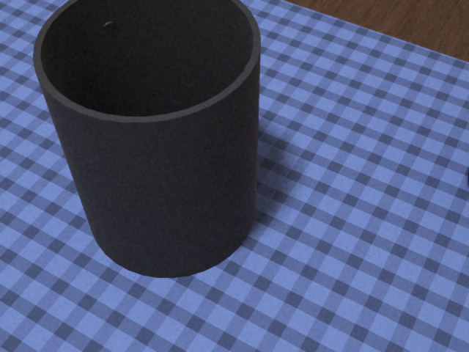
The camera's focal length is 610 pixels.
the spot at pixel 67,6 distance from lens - 10.2in.
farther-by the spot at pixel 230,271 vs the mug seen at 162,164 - 2.8in.
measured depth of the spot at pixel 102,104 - 12.2in.
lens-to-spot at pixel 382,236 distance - 12.6in.
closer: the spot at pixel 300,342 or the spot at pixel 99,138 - The spot at pixel 99,138.
